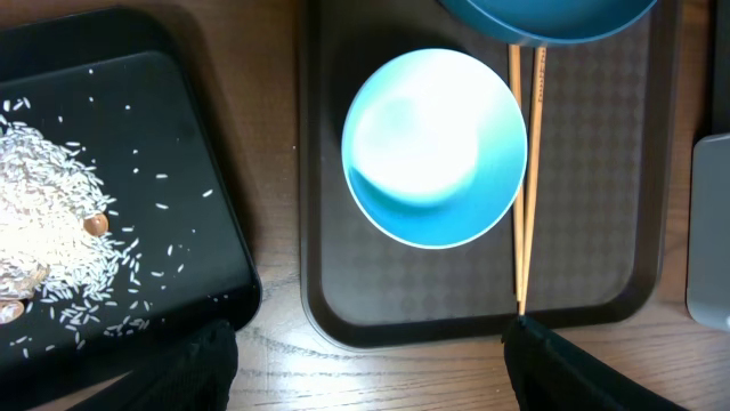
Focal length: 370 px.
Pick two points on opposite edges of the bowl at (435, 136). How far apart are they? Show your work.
True size ≈ 12.0 cm
Edge pixels: (434, 49), (434, 248)
Apparent size = 248 - 49 = 199 px
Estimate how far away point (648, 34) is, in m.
0.30
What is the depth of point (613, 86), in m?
0.30
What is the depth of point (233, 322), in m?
0.23
